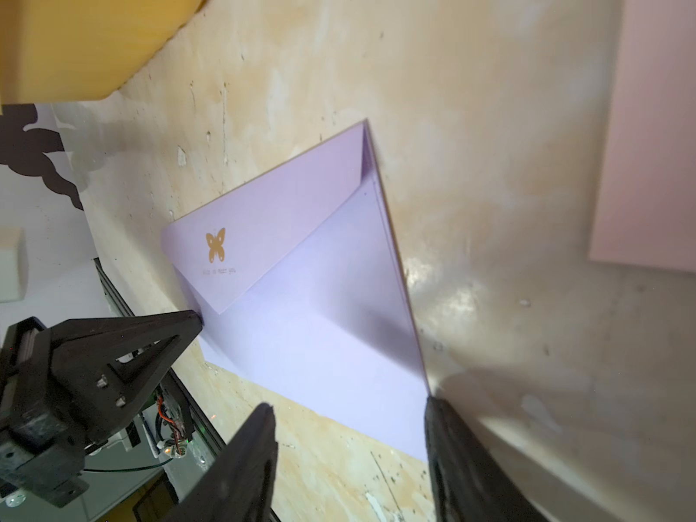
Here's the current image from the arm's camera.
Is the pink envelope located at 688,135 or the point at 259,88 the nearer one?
The nearer one is the pink envelope located at 688,135.

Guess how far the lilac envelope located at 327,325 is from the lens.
I'd say 12.5 centimetres.

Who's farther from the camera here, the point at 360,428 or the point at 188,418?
The point at 188,418 is the more distant one.

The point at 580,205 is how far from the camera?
Approximately 5.7 centimetres.

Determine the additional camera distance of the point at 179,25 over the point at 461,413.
3.0 centimetres farther.

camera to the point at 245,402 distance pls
That's 22.5 centimetres.

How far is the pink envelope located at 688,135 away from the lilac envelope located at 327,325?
Close to 11.1 centimetres.

